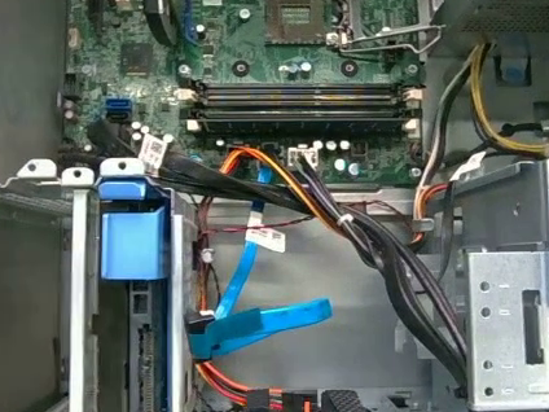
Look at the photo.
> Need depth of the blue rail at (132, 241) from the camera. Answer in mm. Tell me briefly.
That's 201 mm.
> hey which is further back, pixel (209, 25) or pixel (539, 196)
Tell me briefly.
The more distant is pixel (209, 25).
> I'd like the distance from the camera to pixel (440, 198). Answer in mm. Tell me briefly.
It's roughly 310 mm from the lens.
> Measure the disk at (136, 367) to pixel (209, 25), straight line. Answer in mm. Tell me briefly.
Best guess: 245 mm.
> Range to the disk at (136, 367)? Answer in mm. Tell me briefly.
Depth: 201 mm.
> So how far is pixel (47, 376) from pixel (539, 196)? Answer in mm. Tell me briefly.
Around 289 mm.
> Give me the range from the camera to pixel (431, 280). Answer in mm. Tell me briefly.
It's 264 mm away.
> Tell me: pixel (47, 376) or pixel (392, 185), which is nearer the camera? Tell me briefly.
The closer one is pixel (47, 376).
